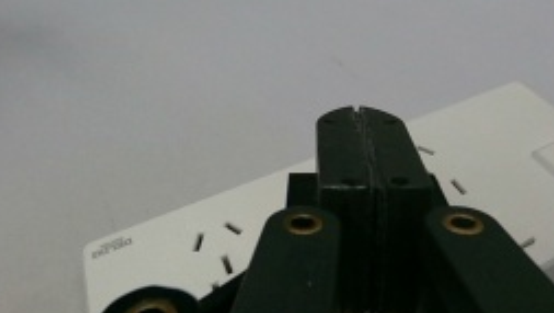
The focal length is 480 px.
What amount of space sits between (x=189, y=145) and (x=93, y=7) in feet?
0.654

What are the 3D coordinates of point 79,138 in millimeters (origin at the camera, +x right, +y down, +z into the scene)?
(-107, -10, 269)

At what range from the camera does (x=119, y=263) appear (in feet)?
0.593

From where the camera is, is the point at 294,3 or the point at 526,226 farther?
the point at 294,3

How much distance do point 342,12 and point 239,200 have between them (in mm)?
199

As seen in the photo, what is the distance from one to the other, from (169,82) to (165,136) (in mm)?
51

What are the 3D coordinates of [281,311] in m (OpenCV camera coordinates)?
(0.001, 0.018, 0.056)

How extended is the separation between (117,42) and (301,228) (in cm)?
30.4

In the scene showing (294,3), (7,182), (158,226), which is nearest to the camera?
(158,226)

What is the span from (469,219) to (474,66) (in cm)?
23.2

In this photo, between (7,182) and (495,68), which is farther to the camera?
(495,68)

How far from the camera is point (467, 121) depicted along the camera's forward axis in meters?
0.211

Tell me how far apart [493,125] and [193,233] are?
137 mm

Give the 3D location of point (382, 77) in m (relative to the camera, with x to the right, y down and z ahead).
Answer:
(0.063, -0.047, 0.278)

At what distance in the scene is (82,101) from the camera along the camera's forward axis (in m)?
0.295

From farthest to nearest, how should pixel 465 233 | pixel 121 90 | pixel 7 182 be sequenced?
1. pixel 121 90
2. pixel 7 182
3. pixel 465 233

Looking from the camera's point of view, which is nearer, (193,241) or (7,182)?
(193,241)

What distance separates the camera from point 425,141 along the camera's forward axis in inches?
8.08

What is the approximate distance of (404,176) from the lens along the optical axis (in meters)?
0.079

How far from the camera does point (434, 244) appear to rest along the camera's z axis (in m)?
0.068

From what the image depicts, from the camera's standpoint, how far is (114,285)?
0.175 m

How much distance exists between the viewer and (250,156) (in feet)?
0.803

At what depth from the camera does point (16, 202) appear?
242 mm
